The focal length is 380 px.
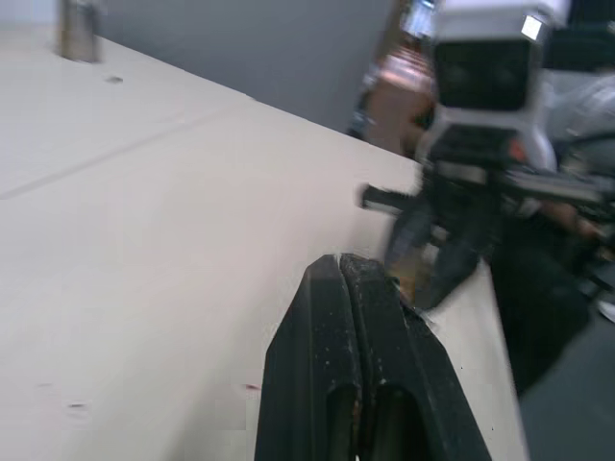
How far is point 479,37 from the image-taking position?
140 millimetres

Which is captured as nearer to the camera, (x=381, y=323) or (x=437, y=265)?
(x=381, y=323)

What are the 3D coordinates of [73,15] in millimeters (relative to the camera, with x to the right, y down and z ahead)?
(-306, -283, 490)

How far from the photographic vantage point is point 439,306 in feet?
0.485

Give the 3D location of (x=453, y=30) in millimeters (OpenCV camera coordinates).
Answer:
(56, -78, 145)

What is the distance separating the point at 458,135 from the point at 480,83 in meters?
0.025

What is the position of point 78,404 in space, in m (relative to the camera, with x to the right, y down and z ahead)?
(-0.103, 0.078, 0.168)

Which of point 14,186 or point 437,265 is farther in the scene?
point 14,186

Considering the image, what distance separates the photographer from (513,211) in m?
0.172

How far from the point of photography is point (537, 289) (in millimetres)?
873

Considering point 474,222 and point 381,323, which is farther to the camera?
point 474,222

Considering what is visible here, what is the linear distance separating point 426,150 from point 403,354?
5.80 inches

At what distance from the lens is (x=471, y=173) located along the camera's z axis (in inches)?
6.71

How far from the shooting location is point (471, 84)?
16.1cm

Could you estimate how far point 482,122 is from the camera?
0.561 feet

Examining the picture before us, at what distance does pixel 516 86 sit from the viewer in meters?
0.153

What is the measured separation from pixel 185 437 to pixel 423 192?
0.523ft

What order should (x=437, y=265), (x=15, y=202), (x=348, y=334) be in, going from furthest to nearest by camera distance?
(x=15, y=202), (x=437, y=265), (x=348, y=334)

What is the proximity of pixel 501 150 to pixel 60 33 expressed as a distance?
0.587 metres

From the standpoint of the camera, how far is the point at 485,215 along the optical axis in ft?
0.531

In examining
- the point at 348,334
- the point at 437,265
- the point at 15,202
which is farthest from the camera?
the point at 15,202

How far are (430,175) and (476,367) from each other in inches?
6.40
